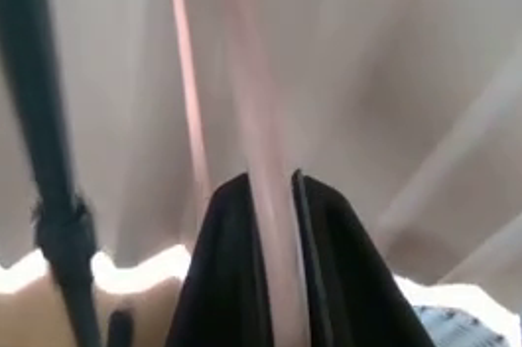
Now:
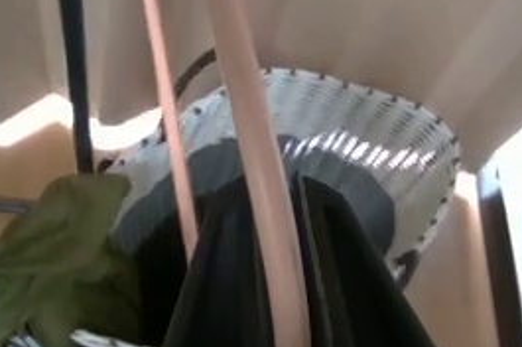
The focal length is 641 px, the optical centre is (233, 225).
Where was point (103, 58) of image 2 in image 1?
[117, 217]
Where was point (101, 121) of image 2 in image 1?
[115, 263]
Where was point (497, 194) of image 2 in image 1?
out of view
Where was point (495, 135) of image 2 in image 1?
out of view
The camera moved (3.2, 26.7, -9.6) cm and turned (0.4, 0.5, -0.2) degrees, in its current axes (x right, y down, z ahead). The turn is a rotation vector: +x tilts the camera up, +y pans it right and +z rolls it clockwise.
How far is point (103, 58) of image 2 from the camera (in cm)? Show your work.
In image 1: (117, 217)
Lens distortion: small
Without the rotation = (117, 217) rotated by (-0.4, -0.5, 0.2) degrees = (111, 221)
Parallax in y = 221 − 58 = 163 px
Pixels from centre = 221 − 225 = -4 px
Depth = (focal length × move down − pixels from centre × move ahead) / parallax = (641 × 26.7 − (-4) × (-9.6)) / 163 = (17114.7 − 38.4) / 163 = 17076.3 / 163 = 104.8 cm
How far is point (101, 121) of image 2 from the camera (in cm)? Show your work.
In image 1: (115, 263)
Lens distortion: small
Without the rotation = (115, 263) rotated by (-0.4, -0.5, 0.2) degrees = (109, 267)
Parallax in y = 267 − 121 = 146 px
Pixels from centre = 267 − 225 = 42 px
Depth = (focal length × move down − pixels from centre × move ahead) / parallax = (641 × 26.7 − 42 × (-9.6)) / 146 = (17114.7 − (-403.2)) / 146 = 17517.9 / 146 = 120.0 cm
